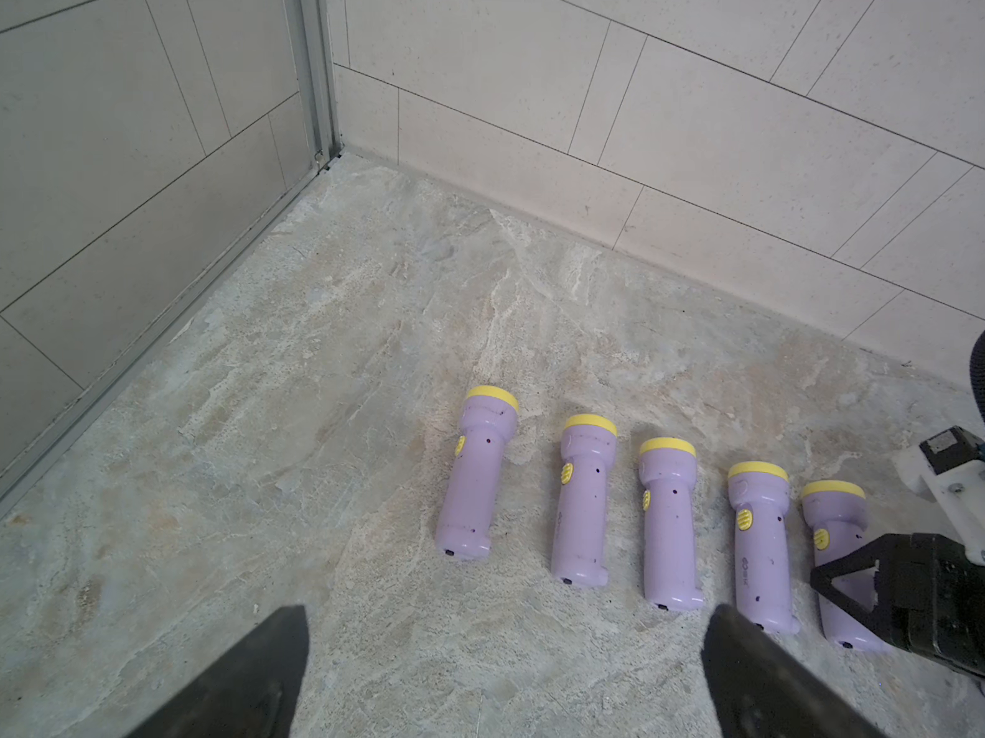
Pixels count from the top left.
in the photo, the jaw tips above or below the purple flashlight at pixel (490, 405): below
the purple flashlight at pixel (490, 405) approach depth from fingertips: 0.218 m
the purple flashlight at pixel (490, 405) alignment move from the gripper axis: left by 0.011 m, down by 0.072 m
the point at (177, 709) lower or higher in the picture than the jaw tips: lower
